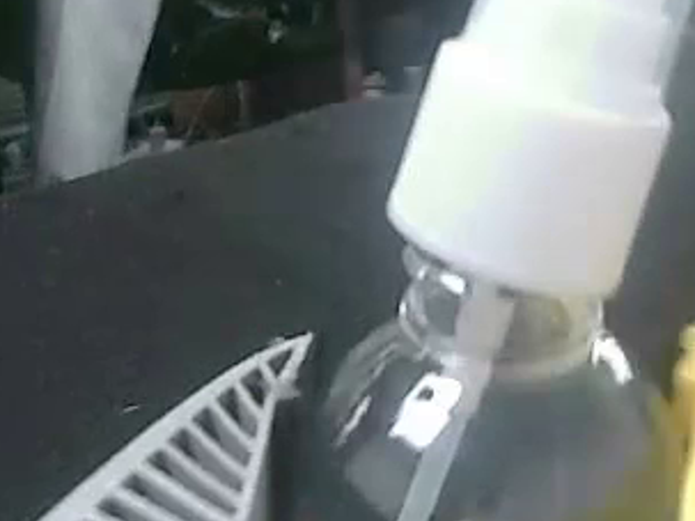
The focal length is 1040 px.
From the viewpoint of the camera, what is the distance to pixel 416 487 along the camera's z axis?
0.105m

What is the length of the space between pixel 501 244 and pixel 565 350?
0.013m

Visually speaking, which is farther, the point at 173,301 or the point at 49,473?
the point at 173,301

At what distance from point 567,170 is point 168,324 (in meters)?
0.221

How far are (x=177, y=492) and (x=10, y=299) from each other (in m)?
0.238

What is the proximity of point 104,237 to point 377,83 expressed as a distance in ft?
4.545

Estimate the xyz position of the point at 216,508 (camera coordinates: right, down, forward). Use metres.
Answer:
(-0.012, 0.023, 0.101)

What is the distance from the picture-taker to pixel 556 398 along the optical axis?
0.343 feet

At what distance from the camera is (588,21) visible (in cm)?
9.4

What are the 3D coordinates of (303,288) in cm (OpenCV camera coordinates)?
(-1.3, 0.8, 32.2)

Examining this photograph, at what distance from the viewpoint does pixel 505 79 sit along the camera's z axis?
0.097m

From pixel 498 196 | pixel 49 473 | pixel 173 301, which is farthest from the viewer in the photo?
pixel 173 301

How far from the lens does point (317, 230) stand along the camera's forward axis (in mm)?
355

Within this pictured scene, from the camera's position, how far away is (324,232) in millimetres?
353

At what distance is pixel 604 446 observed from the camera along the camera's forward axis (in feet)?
0.344

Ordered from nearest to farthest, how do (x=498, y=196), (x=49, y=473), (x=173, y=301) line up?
(x=498, y=196) < (x=49, y=473) < (x=173, y=301)

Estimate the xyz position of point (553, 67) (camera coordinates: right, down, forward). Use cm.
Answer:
(1.9, -1.8, 9.6)

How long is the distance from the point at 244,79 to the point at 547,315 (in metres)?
1.555

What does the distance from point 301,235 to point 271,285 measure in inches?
1.30

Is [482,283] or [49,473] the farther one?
[49,473]

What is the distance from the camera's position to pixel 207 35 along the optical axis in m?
1.561

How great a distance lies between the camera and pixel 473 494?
4.08 inches
